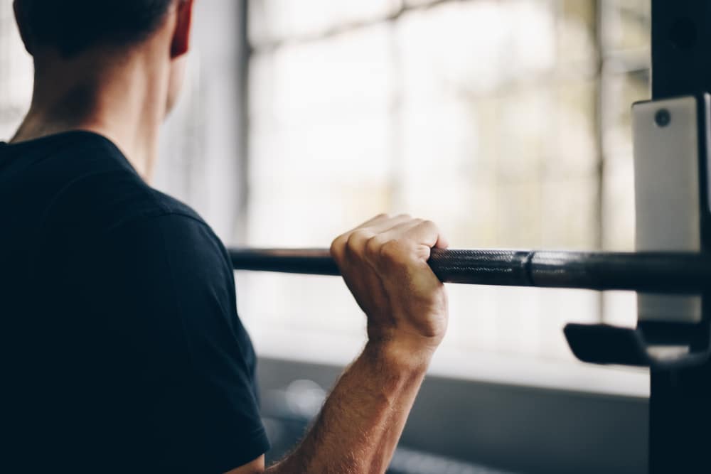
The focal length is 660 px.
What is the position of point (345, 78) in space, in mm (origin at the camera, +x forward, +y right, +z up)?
(4000, -58, 966)

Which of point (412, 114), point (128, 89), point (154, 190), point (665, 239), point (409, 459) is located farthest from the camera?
point (412, 114)

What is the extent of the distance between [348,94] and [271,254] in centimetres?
329

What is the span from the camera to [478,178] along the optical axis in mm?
3338

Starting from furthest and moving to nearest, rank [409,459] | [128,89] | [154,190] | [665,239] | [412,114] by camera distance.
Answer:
[412,114]
[409,459]
[128,89]
[154,190]
[665,239]

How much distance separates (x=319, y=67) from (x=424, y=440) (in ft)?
7.66

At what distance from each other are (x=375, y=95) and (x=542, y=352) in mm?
1738

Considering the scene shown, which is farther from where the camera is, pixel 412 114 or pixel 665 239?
pixel 412 114

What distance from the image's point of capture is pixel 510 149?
3.24m

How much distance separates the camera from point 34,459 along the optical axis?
64cm

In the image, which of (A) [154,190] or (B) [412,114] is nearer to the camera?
(A) [154,190]

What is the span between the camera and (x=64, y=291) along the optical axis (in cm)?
63

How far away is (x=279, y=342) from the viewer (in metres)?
4.01

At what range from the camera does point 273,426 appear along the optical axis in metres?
3.16

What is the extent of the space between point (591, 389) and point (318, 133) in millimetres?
2271

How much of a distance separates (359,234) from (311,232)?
11.3ft

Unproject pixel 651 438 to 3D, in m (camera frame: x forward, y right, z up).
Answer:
(0.61, 0.28, -0.19)

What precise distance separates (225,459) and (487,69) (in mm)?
2978

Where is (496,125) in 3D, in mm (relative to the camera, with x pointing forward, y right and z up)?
(3279, 705, 557)

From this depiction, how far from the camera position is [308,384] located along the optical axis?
3578 millimetres

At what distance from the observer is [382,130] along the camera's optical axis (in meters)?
3.79

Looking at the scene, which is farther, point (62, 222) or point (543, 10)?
point (543, 10)

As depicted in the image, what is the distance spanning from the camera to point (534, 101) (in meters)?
3.16
